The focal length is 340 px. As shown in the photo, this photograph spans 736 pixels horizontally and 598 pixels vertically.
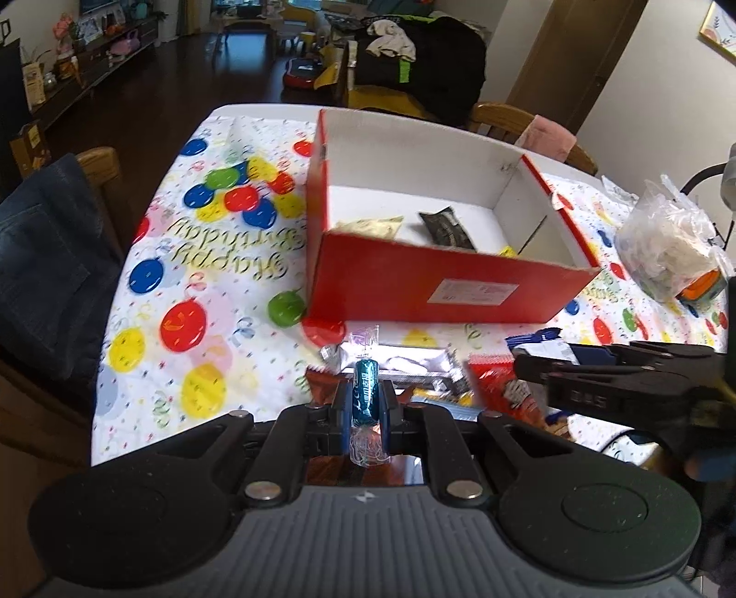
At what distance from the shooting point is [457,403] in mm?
270

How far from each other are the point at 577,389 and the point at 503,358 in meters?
0.17

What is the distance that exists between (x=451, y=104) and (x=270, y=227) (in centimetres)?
193.3

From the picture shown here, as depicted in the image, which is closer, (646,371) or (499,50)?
(646,371)

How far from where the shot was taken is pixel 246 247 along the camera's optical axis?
33.6 centimetres

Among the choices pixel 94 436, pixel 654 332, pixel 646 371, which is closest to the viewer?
pixel 646 371

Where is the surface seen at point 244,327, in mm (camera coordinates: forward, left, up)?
(287, 104, -18)

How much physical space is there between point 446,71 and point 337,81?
25.70 inches

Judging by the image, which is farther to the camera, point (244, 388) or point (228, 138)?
point (228, 138)

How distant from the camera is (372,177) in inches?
16.66

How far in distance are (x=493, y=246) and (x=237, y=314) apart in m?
0.33

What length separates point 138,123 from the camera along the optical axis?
164.3 centimetres

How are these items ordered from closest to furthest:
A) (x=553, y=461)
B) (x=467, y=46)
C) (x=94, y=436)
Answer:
(x=553, y=461) < (x=94, y=436) < (x=467, y=46)

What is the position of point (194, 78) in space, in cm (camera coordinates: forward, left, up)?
(213.5, 141.2, 189.1)

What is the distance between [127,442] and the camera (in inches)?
8.08

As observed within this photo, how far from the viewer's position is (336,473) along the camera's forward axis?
202mm

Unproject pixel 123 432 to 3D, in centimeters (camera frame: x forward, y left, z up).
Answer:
(20.9, 18.9, -9.9)

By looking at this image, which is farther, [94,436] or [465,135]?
[465,135]

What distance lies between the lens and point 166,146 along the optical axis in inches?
60.93

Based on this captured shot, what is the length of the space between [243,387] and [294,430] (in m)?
0.19

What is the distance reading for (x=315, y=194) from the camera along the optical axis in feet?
1.00

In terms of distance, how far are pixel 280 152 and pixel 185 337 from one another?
1.006 ft

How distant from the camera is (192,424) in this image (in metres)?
0.23
